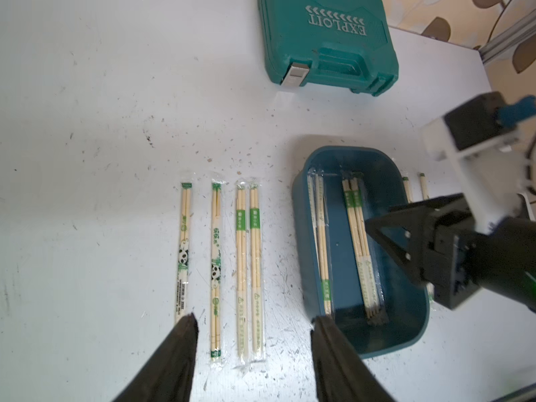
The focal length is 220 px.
[request] How far forward must the end effector still travel before its fingertips draw level with the green tool case at 327,39, in cm? Reply in plain English.
[reply] 37.5 cm forward.
[request] In the direction the gripper is pointing, how far off is the smooth plastic tray at 374,341, in cm? Reply in plain English.
[reply] I'd say 11.1 cm.
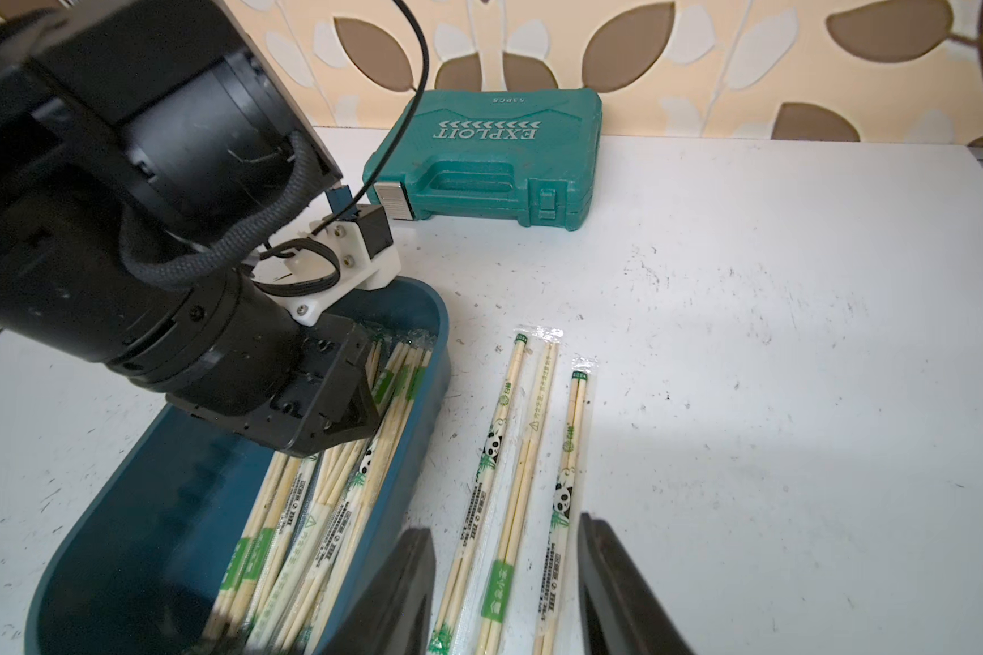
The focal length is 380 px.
[request] How far forward must the end effector still travel before its fingertips draw level with the smooth plastic tray at 133,574, in cm? Reply in plain English.
[reply] 8.1 cm forward.
[request] In the direction the gripper is pointing, how far off is the green tool case at 495,154, in cm? Reply in plain English.
[reply] I'd say 37.9 cm.
